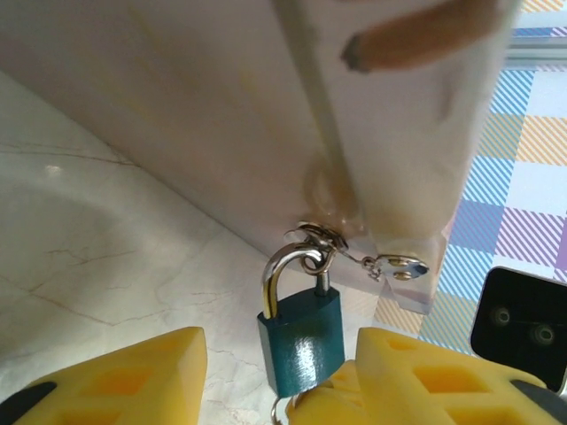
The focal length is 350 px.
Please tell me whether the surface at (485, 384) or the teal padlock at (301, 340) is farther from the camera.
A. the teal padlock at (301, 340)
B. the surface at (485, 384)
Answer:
A
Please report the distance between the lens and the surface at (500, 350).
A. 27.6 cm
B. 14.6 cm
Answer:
B
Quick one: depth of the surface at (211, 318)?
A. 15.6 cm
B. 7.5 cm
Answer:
A
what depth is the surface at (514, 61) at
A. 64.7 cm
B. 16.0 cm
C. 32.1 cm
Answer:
A
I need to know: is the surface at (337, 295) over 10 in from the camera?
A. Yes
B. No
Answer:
B
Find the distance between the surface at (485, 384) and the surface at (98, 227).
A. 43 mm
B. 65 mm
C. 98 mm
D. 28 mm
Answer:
C
